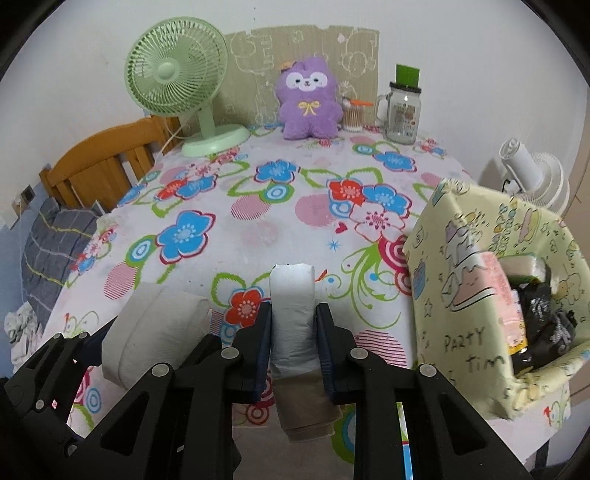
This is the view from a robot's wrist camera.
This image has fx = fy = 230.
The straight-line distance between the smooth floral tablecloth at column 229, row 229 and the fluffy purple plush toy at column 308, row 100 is 338 mm.
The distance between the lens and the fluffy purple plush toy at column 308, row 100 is 398 mm.
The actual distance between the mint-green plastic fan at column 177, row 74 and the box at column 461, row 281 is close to 473 mm.
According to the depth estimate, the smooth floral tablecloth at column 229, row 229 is 266 mm from the camera.
